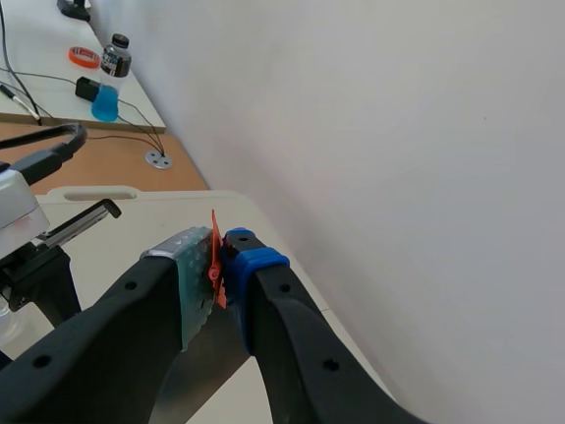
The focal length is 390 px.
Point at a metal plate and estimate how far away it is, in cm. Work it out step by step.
Pixel: (159, 161)
Edges: (146, 154), (171, 166)
Span in the image = sqrt((171 - 146)**2 + (166 - 154)**2) = 28 px
Physical span ~ 7.1 cm
Distance from the camera = focal length * physical span / span in the image = 390 * 7.1 / 28 = 98.9 cm
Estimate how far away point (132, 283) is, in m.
0.091
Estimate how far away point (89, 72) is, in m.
1.159
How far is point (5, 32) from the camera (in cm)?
110.6
